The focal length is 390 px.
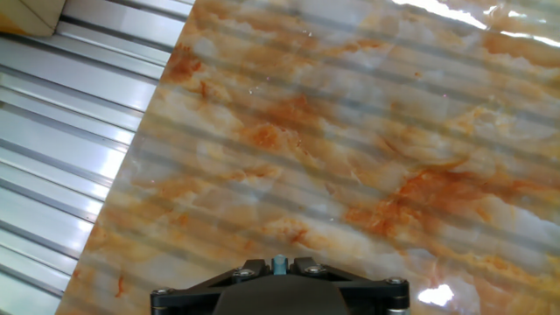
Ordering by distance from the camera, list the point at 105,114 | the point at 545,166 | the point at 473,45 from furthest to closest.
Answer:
the point at 105,114 > the point at 473,45 > the point at 545,166

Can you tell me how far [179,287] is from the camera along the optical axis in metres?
0.39

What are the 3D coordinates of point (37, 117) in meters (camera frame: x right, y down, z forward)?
(-0.276, -0.051, 0.445)

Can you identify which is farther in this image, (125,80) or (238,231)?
(125,80)

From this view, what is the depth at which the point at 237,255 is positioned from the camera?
0.39 m

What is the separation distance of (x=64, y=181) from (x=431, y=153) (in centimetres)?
38.4

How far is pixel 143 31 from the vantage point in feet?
1.49

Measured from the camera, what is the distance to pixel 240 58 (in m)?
0.43

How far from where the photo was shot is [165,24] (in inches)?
17.77

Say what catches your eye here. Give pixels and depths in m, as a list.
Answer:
- ribbed metal table (60, 150): 0.433 m

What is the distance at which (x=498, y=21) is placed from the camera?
41.1cm

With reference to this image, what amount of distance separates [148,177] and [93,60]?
6.10 inches

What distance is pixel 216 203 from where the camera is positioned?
1.321 ft

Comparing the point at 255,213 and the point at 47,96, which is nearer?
the point at 255,213

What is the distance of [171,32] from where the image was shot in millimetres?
448

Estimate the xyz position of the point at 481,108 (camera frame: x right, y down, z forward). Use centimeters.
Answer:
(19.7, -5.4, 39.5)

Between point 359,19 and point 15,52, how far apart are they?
1.315 feet

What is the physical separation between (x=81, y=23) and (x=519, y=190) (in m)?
0.50
